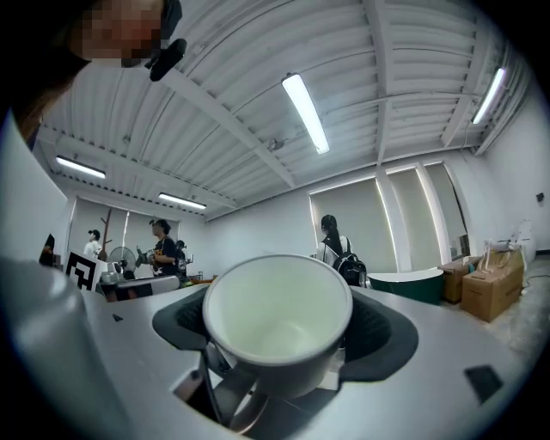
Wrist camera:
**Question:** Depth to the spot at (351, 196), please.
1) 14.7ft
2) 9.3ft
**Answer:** 2)

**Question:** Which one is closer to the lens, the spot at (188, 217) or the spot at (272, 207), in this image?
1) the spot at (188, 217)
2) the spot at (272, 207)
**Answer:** 2)

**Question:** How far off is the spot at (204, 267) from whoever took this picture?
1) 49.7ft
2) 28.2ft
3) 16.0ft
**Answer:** 3)

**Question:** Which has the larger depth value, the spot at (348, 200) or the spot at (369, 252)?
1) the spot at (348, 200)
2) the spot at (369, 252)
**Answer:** 1)

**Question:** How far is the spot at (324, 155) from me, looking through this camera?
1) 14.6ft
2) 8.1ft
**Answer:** 2)

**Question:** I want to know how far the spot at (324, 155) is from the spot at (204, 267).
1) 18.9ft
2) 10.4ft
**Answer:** 1)

